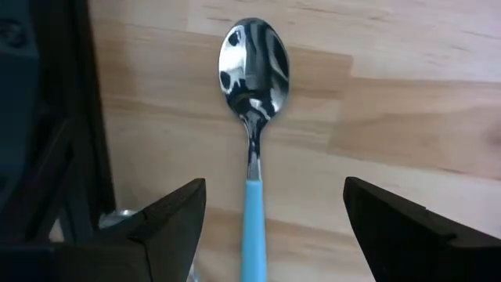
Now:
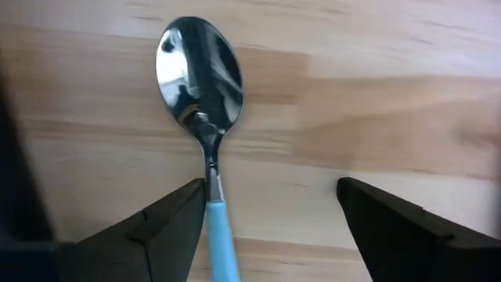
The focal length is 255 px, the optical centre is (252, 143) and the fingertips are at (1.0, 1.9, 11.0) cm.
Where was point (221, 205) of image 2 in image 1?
[258, 184]
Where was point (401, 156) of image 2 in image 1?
[430, 154]
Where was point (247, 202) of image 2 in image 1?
[282, 185]
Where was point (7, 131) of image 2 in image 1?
[94, 106]
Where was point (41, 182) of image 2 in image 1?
[110, 152]
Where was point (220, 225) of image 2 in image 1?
[254, 205]
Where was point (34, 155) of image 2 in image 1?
[109, 129]
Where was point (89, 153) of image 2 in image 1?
[154, 130]
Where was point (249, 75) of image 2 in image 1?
[298, 71]
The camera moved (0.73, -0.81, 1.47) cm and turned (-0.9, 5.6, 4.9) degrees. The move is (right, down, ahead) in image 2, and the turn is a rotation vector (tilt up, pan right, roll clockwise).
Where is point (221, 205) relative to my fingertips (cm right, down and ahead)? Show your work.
Same point in image 1: (258, 184)
Lens distortion: small
Corrected for the turn = (258, 184) rotated by (0.9, -5.6, -4.9) degrees = (236, 180)
Shift in y = 180 - 205 = -25 px
Pixels from centre = 180 - 143 = 37 px
Depth = (focal length × move down - pixels from centre × move ahead) / shift = (255 × (-0.81) - 37 × 1.47) / (-25) = (-206.55 - 54.39) / (-25) = -260.94 / (-25) = 10.4 cm
Right of the camera = (x - centre x) × depth / focal length = (221 - 252) × 10.4 / 255 = -1.3 cm
Down from the camera = (y - centre y) × depth / focal length = (205 - 143) × 10.4 / 255 = 2.5 cm
From the fingertips = (right, down, depth) - fingertips = (-1.3, 2.5, 10.4) - (1.0, 1.9, 11.0) = (-2.3, 0.6, -0.6) cm
Between the fingers? maybe
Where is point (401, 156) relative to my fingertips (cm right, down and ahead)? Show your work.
Same point in image 1: (430, 154)
Lens distortion: small
Corrected for the turn = (430, 154) rotated by (0.9, -5.6, -4.9) degrees = (395, 136)
Shift in y = 136 - 156 = -20 px
Pixels from centre = 136 - 143 = -7 px
Depth = (focal length × move down - pixels from centre × move ahead) / shift = (255 × (-0.81) - (-7) × 1.47) / (-20) = (-206.55 - (-10.29)) / (-20) = -196.26 / (-20) = 9.8 cm
Right of the camera = (x - centre x) × depth / focal length = (401 - 252) × 9.8 / 255 = 5.7 cm
Down from the camera = (y - centre y) × depth / focal length = (156 - 143) × 9.8 / 255 = 0.5 cm
From the fingertips = (right, down, depth) - fingertips = (5.7, 0.5, 9.8) - (1.0, 1.9, 11.0) = (4.7, -1.4, -1.2) cm
Between the fingers? maybe
